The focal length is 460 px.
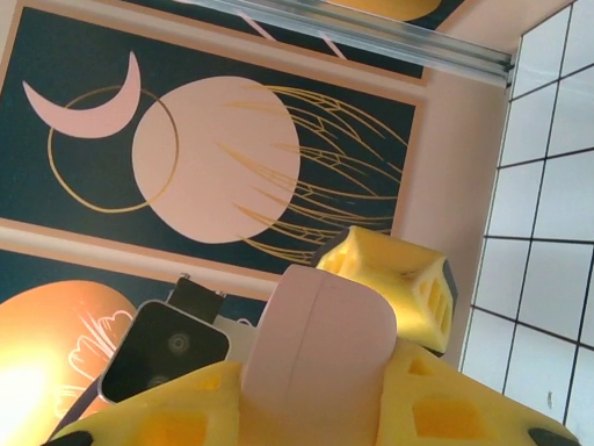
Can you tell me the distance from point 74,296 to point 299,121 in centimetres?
42.3

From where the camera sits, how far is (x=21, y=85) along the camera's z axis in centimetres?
65.6

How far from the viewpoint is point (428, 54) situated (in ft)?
2.370

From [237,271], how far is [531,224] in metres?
0.407

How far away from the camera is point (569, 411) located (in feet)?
1.457

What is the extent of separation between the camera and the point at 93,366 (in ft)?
2.174

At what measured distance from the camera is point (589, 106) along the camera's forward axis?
1.633 ft

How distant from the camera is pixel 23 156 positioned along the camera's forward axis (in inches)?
25.79

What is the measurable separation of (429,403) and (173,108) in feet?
2.225

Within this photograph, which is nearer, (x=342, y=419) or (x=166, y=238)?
(x=342, y=419)

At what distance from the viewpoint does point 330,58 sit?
2.355ft

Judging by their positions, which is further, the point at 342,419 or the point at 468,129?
the point at 468,129

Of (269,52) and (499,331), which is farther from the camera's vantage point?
(269,52)

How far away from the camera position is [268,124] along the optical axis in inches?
27.71

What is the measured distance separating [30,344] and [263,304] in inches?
13.26

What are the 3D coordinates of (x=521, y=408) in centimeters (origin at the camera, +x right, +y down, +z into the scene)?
(3.4, 2.8, 6.9)

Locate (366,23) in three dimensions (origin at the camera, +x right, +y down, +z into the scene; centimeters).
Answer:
(10.7, -30.8, 70.0)

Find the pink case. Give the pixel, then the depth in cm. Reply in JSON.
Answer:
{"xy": [319, 375], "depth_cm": 7.8}
